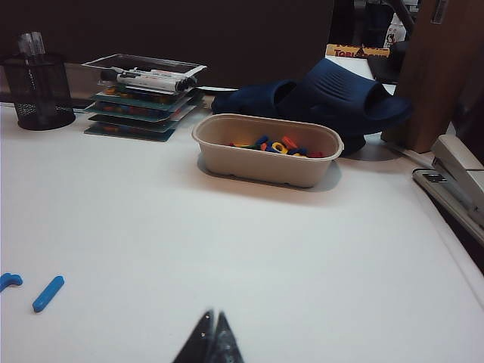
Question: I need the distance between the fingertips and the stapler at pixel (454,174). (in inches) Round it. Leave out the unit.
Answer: 16

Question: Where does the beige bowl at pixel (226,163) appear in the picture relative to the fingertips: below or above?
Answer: Above.

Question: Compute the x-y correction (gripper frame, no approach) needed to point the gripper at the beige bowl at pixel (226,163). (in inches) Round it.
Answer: left 1 and down 5

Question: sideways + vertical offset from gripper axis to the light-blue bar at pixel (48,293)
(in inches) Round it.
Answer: left 6 and down 5

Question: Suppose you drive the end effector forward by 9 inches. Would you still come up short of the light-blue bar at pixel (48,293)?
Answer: No.

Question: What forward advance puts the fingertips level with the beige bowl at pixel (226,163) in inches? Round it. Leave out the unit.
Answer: 12

